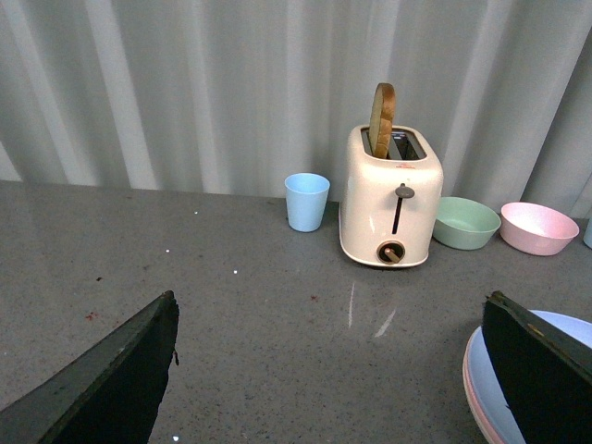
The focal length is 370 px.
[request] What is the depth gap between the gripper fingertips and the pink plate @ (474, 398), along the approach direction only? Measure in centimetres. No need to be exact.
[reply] Estimated 14 centimetres.
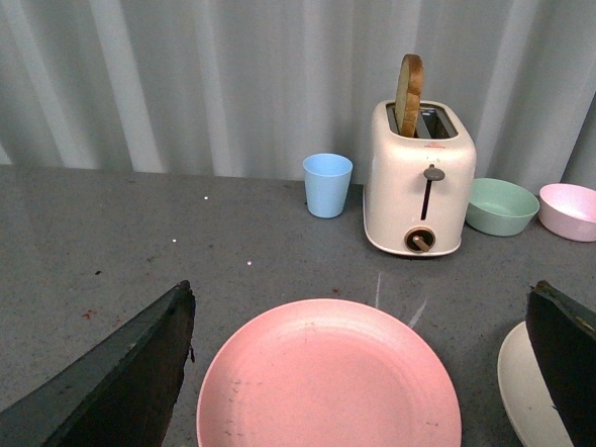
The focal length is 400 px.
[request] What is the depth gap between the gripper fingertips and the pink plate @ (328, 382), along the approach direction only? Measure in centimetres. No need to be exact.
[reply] Estimated 18 centimetres.
